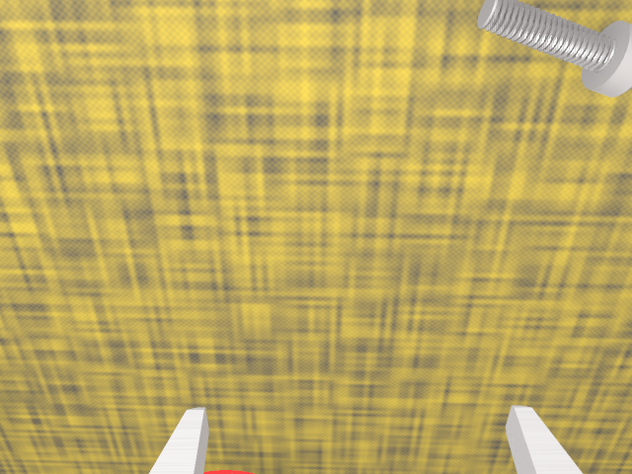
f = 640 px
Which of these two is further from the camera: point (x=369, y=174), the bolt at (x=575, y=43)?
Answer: point (x=369, y=174)
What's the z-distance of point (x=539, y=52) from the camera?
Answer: 22.0 centimetres
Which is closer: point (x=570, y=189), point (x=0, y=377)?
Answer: point (x=570, y=189)
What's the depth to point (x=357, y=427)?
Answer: 34.5 centimetres
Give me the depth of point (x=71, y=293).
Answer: 29.1 centimetres
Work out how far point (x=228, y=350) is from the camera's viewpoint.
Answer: 31.1 centimetres
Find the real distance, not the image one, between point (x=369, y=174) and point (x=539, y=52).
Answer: 7.4 centimetres
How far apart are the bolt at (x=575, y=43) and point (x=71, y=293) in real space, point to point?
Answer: 23.0 centimetres
